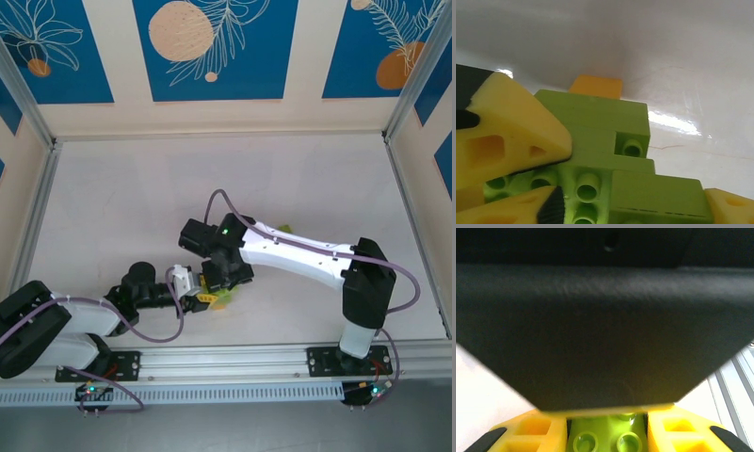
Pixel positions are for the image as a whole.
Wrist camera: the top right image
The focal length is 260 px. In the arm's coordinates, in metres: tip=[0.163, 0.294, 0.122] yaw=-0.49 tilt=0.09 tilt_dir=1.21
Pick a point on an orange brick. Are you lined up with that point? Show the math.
Orange brick: at (595, 86)
Where the gripper would land: (630, 198)
Error right in the picture ~ -0.024 m
Error up in the picture ~ 0.013 m
Picture right, in the arm's axes = (cos(yaw), sin(yaw)) = (cos(-0.49), sin(-0.49)) = (0.882, -0.471)
Picture up, in the arm's axes = (-sin(yaw), cos(yaw)) = (0.471, 0.882)
Move = error right * picture right + error up * picture up = -0.024 * (0.882, -0.471) + 0.013 * (0.471, 0.882) = (-0.015, 0.023) m
Target = tip + move = (0.163, 0.294) + (-0.015, 0.023) = (0.148, 0.317) m
Distance to move = sqrt((-0.015)**2 + 0.023**2) = 0.027 m
Lined up (within 0.02 m)? 0.027 >= 0.02, so no
